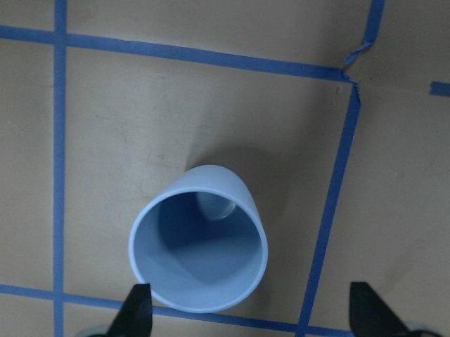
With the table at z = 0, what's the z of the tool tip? 13.0 cm
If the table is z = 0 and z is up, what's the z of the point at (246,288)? 10.1 cm
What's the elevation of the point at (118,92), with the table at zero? 0.0 cm
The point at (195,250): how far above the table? 4.5 cm
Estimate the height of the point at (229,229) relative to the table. 1.8 cm
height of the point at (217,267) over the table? 6.2 cm
